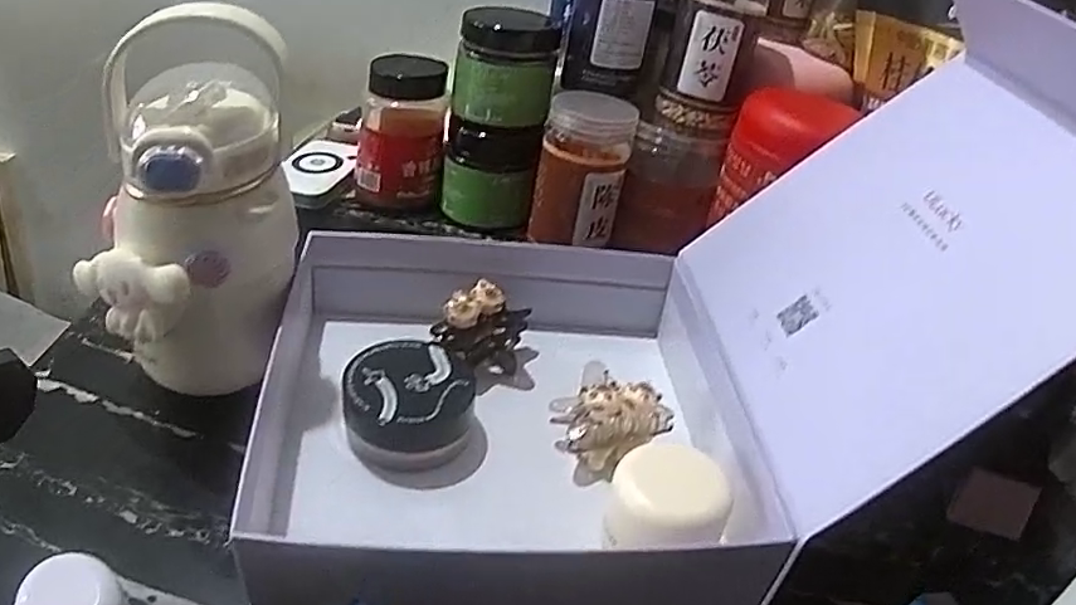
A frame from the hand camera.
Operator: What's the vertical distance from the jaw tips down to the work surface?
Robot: Approximately 174 millimetres
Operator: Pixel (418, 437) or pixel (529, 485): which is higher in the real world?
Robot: Pixel (418, 437)
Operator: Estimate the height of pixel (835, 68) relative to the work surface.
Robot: Approximately 169 millimetres
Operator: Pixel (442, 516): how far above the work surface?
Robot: Approximately 0 millimetres
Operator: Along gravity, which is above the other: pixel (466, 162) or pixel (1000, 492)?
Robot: Pixel (466, 162)
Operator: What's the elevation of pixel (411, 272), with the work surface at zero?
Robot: Approximately 36 millimetres
